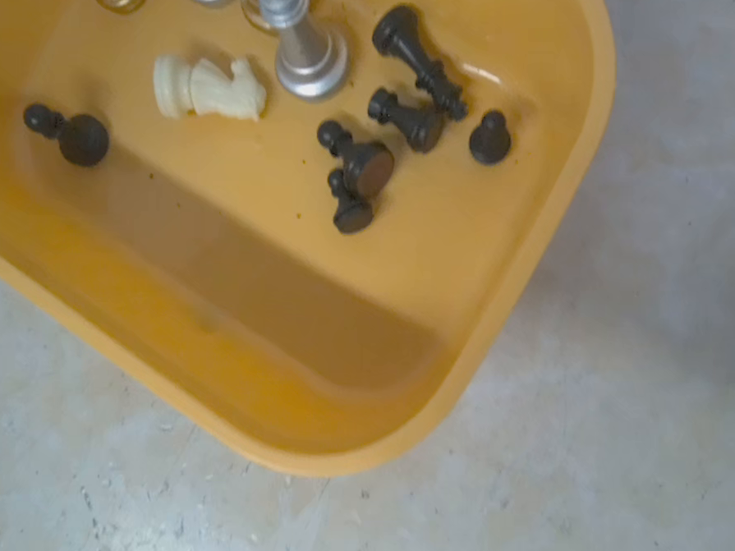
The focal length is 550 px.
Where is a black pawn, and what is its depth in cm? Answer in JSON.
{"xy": [366, 157], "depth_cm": 20.2}
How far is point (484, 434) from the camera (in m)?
0.207
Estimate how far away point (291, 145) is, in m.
0.230
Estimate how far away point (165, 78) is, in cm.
21.8
